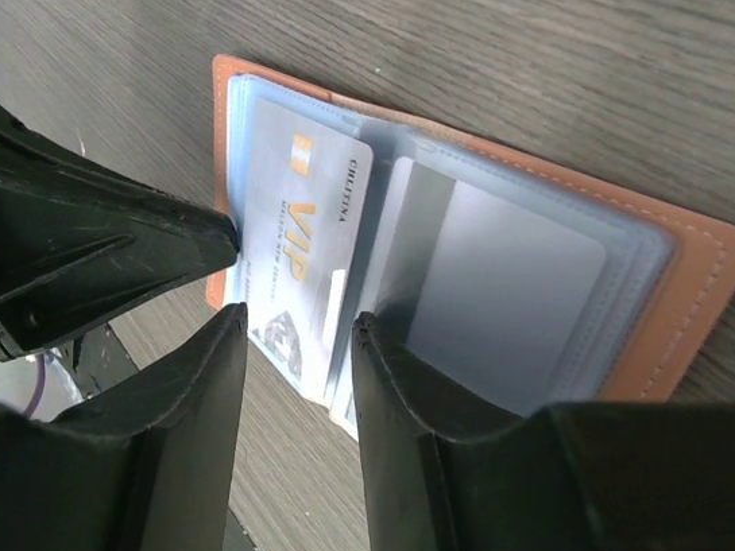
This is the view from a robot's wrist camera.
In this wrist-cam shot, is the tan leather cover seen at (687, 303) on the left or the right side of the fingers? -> right
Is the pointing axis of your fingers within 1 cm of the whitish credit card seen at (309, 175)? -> no
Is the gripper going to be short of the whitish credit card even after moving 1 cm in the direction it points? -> yes
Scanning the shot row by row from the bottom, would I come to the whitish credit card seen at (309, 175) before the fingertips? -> no
